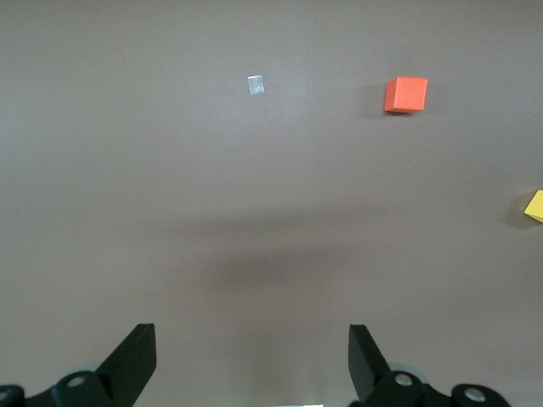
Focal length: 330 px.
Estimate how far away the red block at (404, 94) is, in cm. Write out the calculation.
Actual size ≈ 6.0 cm
Edge pixels: (386, 93), (424, 96)
Size in pixels = sqrt((424 - 386)^2 + (96 - 93)^2) = 38 px
Distance from the camera = focal length * actual size / size in pixels = 330 * 6.0 / 38 = 52.1 cm
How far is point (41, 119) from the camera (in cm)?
56.4
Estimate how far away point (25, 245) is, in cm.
61.0
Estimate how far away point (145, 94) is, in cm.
55.9
